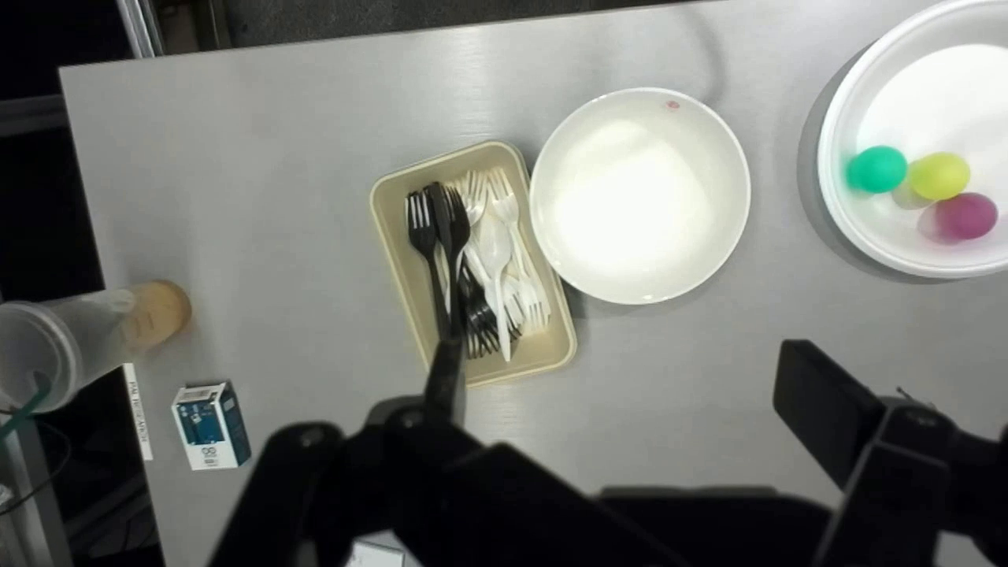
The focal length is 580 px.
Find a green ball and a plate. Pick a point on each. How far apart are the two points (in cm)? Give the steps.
Green ball: at (878, 169), depth ≈ 47.9 cm
Plate: at (906, 94), depth ≈ 48.8 cm
Gap in the image plane ≈ 7.2 cm
Depth gap = 48.8 - 47.9 = 0.9 cm
Straight-line distance = sqrt(gap in the image plane^2 + depth gap^2) = sqrt(7.2^2 + 0.9^2) = 7.3 cm
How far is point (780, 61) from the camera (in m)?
0.501
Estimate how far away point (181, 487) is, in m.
0.730
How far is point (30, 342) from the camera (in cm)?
49.8
